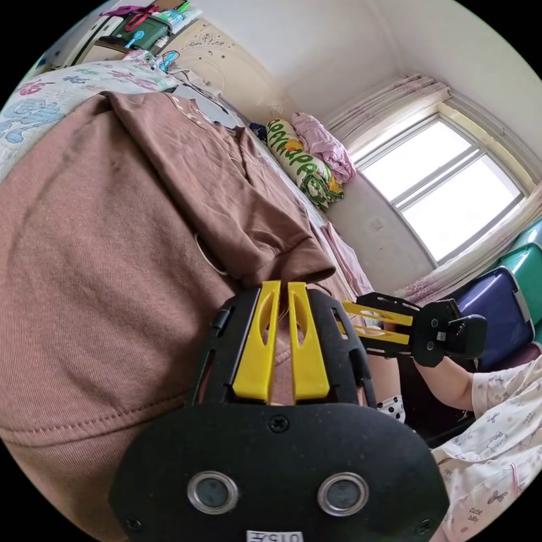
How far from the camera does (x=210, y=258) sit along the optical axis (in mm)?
191

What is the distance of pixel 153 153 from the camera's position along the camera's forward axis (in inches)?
7.18

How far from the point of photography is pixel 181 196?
7.44 inches

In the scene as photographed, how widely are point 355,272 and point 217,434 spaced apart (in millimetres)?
1002

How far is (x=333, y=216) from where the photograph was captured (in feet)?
6.818

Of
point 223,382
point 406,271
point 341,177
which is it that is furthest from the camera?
point 341,177

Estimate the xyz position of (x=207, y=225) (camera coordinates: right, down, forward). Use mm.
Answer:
(-70, -50, 193)

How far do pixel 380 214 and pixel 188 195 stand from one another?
2072 mm

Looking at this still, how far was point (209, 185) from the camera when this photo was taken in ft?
0.916

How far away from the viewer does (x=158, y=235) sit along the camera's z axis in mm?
153

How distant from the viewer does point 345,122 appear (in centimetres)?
201.3

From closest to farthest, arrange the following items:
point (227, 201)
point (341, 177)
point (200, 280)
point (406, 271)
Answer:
point (200, 280)
point (227, 201)
point (406, 271)
point (341, 177)

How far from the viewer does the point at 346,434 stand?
1.48 inches

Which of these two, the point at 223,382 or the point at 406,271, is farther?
the point at 406,271

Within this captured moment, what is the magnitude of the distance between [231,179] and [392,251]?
1.812 m

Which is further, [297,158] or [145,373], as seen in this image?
[297,158]

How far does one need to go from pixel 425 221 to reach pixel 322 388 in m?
2.444

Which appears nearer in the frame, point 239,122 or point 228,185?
point 228,185

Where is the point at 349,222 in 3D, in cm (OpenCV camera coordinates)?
(89.4, -56.4, 195.0)

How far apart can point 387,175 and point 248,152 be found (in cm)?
225.6

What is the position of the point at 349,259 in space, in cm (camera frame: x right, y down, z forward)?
(43.5, -6.9, 96.1)

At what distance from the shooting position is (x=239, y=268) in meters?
0.198

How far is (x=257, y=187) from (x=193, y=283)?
379mm
